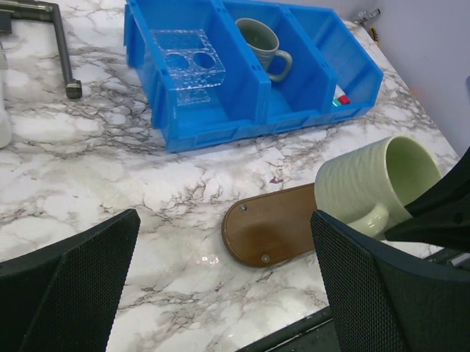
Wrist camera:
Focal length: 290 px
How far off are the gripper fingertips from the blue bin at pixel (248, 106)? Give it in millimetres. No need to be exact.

about 342 millimeters

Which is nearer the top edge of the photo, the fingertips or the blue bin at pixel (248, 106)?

the blue bin at pixel (248, 106)

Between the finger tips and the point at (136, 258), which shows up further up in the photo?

the finger tips

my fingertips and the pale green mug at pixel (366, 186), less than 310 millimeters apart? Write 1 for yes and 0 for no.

1

